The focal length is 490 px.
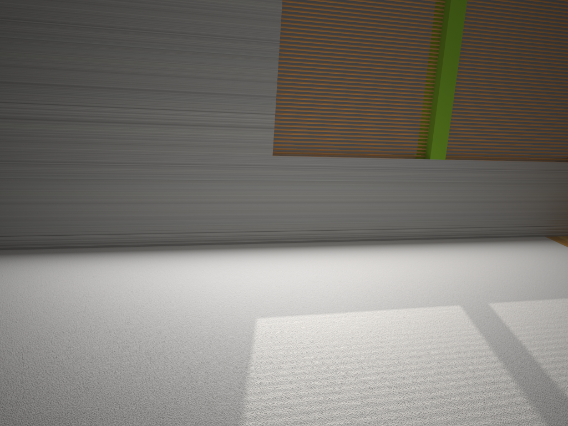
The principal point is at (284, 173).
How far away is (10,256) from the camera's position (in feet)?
10.2

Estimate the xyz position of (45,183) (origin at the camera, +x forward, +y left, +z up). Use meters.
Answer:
(3.18, 1.55, -0.07)

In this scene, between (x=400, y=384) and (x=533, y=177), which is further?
(x=533, y=177)

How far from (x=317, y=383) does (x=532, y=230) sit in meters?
2.99

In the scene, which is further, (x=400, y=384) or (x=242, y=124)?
(x=242, y=124)

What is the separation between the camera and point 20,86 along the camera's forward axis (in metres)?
3.02

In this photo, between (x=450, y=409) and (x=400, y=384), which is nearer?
(x=450, y=409)

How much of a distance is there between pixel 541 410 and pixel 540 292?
1.29 metres

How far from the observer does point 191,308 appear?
8.59ft

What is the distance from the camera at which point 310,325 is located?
2527 millimetres

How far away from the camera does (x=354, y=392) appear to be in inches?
79.4

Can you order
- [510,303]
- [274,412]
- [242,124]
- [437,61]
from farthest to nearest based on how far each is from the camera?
[437,61]
[242,124]
[510,303]
[274,412]

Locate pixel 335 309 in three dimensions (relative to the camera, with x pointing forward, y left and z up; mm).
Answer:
(2709, -284, -752)

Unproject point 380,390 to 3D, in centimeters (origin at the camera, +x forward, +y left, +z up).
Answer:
(204, -40, -90)

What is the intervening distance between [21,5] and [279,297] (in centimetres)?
231

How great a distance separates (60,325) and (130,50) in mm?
1708

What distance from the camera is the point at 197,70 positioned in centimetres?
326

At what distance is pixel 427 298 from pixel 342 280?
0.52 metres

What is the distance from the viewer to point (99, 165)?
3241 millimetres

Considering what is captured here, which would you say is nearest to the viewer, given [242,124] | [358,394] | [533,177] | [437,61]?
[358,394]

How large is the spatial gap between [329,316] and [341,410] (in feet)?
2.44

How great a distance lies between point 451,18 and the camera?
363cm

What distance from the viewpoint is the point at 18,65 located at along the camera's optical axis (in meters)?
2.99
